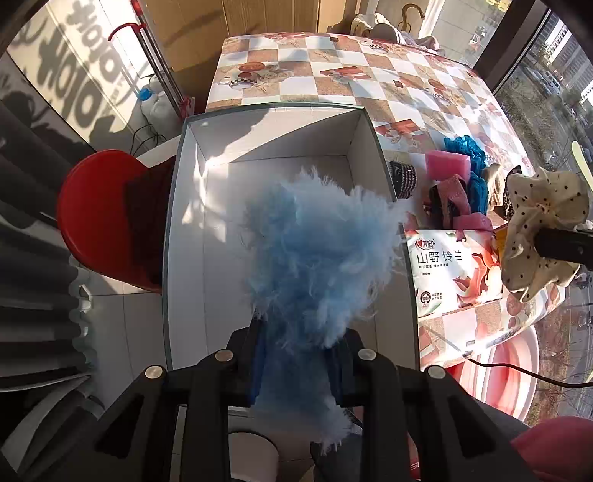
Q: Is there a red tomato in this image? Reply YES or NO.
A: NO.
Q: How far does the camera sit from the red stool at (96, 216), in centimeters? No need to be exact. Answer NOT_FOUND if you can't see it.
A: 39 cm.
Q: From the camera, how far is the open white box at (193, 204), in centimeters? No need to be exact. Answer NOT_FOUND if you can't see it.
A: 25 cm.
Q: Please estimate how far the spot at pixel (234, 112) lies from the spot at pixel (347, 151). I need it in centimeters. No need to be exact.
A: 16 cm.
